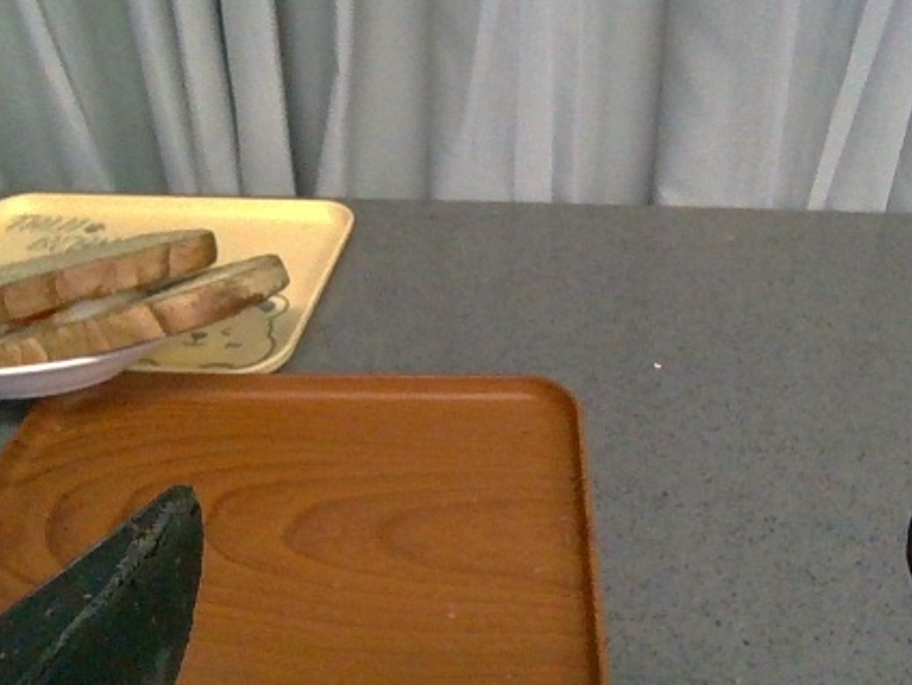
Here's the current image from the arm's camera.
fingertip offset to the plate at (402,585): left 4.6 centimeters, down 22.6 centimeters, forward 19.8 centimeters
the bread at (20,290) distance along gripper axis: 31.6 centimeters
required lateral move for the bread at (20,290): left
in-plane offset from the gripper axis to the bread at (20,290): left 25.2 centimeters, down 13.9 centimeters
